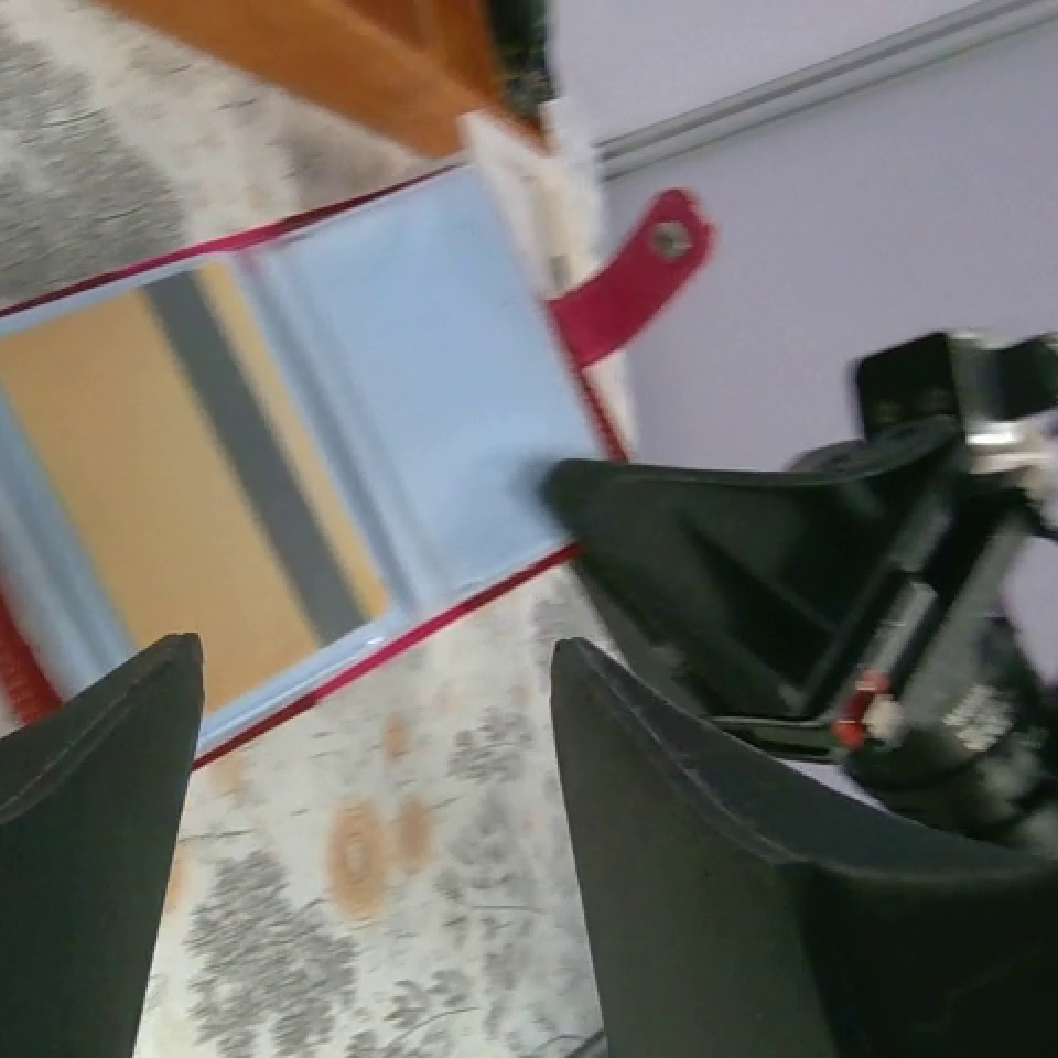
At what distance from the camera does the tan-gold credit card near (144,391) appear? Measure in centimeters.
20.2 cm
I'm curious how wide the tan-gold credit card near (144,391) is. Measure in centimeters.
5.7 cm
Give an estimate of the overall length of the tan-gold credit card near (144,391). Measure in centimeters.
8.7 cm
